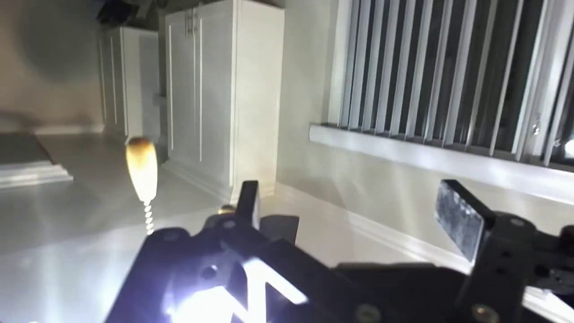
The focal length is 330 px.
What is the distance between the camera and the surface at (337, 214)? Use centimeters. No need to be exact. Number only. 170
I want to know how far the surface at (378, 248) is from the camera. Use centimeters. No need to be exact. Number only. 148
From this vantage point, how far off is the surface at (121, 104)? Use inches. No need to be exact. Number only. 122
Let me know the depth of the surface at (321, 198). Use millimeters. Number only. 1783
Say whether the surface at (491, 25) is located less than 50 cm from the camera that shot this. No.
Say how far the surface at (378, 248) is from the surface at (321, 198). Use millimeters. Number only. 426
